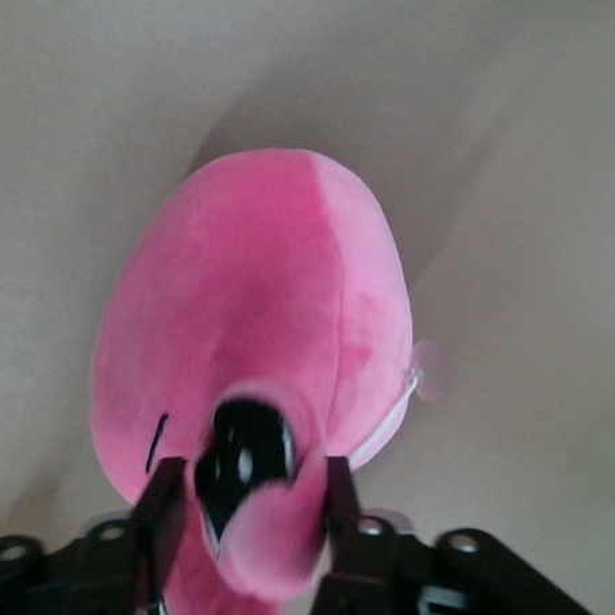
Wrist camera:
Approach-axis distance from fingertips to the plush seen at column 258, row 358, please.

2.3 cm.

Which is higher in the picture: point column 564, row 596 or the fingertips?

The fingertips.

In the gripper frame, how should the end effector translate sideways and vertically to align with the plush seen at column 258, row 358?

Right by 0.1 cm / up by 3.4 cm.

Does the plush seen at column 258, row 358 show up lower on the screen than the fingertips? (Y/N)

N.

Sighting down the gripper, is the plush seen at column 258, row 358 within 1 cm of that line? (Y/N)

N.

